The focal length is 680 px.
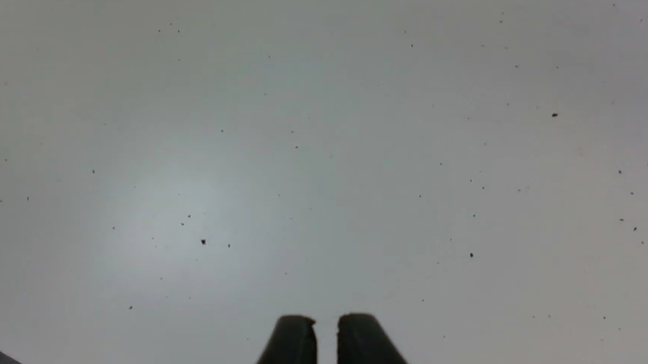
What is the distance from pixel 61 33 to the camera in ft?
1.16

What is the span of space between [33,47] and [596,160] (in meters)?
0.28

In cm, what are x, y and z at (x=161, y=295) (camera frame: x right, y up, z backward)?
(-7.3, -5.1, -30.5)

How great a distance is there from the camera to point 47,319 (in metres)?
0.32

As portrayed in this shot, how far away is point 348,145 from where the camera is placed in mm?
294

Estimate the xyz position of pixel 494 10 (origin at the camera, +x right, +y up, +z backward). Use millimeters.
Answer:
(71, 72, -290)

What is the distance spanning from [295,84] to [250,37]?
0.03 metres

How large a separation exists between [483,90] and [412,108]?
3.0 centimetres

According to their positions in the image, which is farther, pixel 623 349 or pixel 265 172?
pixel 265 172

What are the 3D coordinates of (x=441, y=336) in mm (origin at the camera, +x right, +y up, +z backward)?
(46, -60, -267)

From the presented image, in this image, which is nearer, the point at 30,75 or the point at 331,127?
the point at 331,127

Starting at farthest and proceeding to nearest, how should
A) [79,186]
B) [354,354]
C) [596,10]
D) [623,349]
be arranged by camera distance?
[79,186] > [596,10] > [623,349] > [354,354]

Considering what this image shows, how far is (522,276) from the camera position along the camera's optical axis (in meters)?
0.26

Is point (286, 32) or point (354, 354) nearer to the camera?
point (354, 354)

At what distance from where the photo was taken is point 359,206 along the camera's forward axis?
0.29 m

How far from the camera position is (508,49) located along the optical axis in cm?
28.4

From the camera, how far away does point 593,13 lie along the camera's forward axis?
278 millimetres

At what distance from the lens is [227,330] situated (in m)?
0.29

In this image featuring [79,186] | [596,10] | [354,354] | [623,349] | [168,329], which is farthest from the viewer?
[79,186]

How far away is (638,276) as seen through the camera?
9.95 inches

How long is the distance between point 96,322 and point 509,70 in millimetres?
213

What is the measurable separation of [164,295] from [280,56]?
12.0 centimetres

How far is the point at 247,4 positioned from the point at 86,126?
0.10 m
